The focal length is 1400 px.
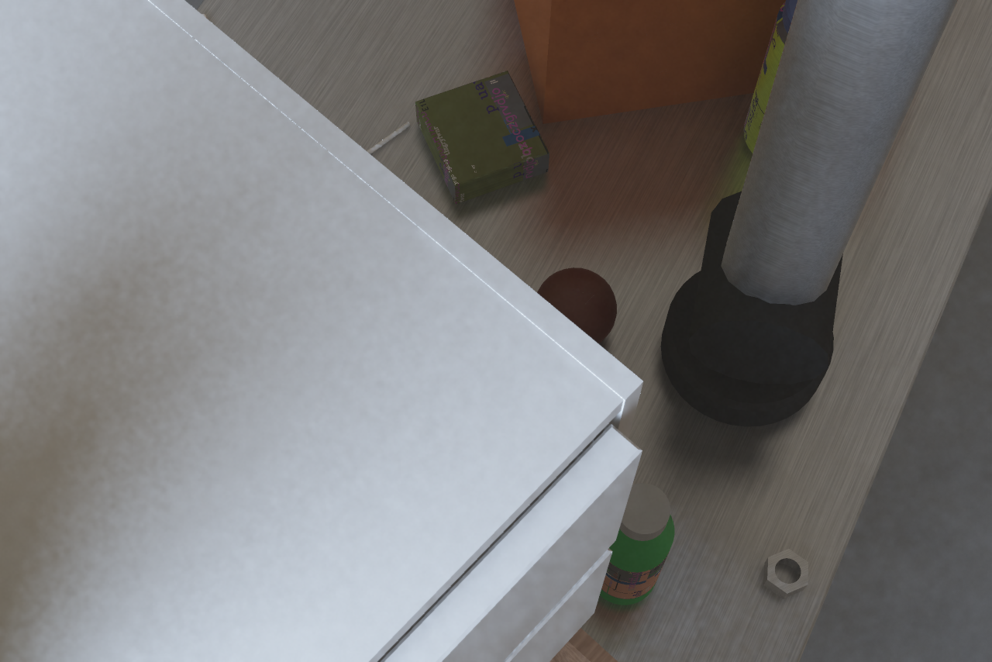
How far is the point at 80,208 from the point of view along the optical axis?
42.1 centimetres

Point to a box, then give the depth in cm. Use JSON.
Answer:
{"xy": [482, 136], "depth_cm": 101.0}

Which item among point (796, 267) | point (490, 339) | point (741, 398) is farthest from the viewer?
point (741, 398)

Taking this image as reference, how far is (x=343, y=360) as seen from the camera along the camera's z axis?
1.312 feet

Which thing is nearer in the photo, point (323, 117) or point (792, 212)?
point (323, 117)

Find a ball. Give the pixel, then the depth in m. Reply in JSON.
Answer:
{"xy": [582, 300], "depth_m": 0.921}

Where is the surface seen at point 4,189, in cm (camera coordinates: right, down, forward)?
(-14.9, -4.3, 42.3)

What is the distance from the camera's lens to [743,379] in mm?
896

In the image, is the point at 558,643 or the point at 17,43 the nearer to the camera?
the point at 17,43

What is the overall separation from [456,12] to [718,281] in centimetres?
36.5

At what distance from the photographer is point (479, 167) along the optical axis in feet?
3.276

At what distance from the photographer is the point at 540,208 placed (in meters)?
1.016

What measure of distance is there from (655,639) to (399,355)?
53.2cm

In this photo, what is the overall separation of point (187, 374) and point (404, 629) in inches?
3.79

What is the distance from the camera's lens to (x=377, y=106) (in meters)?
1.052

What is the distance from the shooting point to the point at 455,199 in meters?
1.010

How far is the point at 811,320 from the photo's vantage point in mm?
830

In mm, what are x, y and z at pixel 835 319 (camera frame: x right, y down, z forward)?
(238, -8, 979)

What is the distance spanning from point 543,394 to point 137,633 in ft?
0.418
